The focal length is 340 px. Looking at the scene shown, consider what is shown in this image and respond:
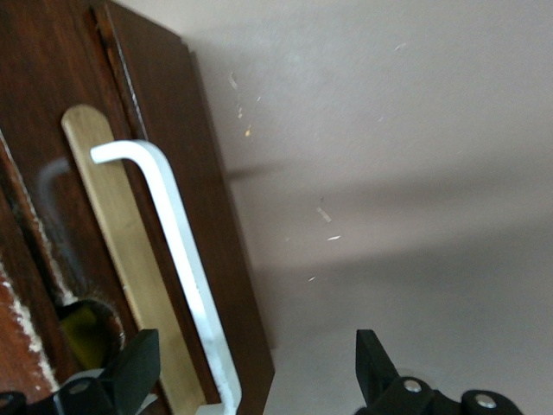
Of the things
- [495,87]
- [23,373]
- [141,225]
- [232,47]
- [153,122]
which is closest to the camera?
[23,373]

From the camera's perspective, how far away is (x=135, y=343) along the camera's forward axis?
0.134 m

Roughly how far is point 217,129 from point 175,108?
6.6 centimetres

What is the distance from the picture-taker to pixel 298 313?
0.336m

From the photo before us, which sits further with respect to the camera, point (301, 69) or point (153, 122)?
point (301, 69)

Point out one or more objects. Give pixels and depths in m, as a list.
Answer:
- white U-shaped handle (176,260): 0.166 m
- pale strip (117,260): 0.160 m

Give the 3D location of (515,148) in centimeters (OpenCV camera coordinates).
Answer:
(18.6, -5.0, 26.2)

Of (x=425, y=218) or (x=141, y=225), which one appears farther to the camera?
(x=425, y=218)

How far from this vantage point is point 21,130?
0.129 meters

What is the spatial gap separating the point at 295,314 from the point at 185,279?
19.4 centimetres

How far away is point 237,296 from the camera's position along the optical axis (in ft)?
0.945

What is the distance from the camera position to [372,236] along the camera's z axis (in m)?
0.302

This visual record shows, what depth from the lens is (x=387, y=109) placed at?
272 mm

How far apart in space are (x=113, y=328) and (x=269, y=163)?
0.189 m

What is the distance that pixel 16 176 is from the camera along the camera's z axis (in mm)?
124

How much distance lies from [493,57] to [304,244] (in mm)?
211

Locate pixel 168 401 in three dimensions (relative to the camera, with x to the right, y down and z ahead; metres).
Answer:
(-0.058, 0.100, 0.174)

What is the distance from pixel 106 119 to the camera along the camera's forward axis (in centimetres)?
17.7
